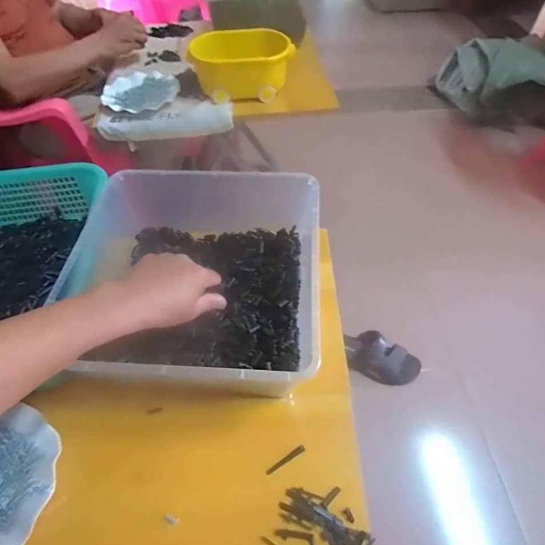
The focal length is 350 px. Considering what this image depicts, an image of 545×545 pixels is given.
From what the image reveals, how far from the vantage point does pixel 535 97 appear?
4.511ft

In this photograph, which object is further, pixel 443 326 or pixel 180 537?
pixel 443 326

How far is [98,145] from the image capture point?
1.009m

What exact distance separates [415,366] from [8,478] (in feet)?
2.836

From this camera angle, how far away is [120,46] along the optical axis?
0.952m

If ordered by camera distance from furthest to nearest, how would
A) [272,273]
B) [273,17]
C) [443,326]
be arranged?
[443,326] → [273,17] → [272,273]

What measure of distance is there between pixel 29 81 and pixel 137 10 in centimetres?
113.4

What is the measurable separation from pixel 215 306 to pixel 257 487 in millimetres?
213

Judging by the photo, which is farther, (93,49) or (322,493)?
(93,49)

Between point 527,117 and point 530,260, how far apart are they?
66.3 cm

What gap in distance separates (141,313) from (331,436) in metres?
0.265

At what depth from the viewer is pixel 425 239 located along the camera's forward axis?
1424 millimetres

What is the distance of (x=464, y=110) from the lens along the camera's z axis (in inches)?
67.59

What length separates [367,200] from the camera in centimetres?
148.7

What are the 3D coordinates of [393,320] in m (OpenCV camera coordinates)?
(0.494, 0.196, 1.441)

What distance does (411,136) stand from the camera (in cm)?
156.1

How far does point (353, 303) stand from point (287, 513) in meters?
1.143

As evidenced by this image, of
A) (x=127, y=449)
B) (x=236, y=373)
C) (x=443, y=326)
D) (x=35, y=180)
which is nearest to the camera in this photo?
(x=236, y=373)

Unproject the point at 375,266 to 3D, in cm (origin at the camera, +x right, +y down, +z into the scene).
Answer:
(43.0, -2.5, 147.6)

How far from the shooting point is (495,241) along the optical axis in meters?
1.326

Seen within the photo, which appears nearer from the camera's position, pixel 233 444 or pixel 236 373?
pixel 236 373

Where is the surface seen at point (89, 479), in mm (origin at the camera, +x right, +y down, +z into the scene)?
(-216, 245, 419)

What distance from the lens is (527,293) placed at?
1237 mm
